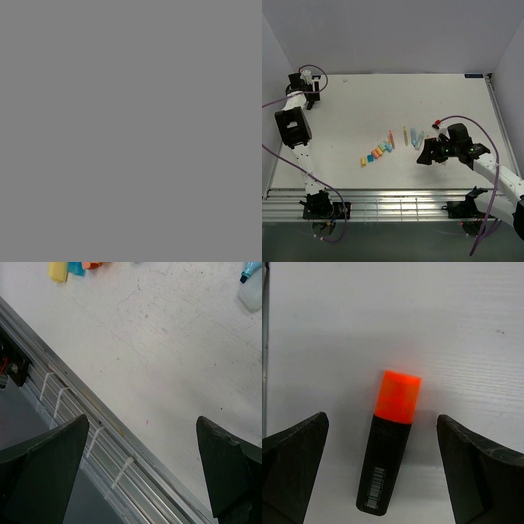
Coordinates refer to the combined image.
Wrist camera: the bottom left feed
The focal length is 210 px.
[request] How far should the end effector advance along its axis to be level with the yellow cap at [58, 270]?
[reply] It's 23.5 centimetres.
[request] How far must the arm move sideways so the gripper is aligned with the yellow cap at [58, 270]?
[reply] 12.3 centimetres left, roughly.
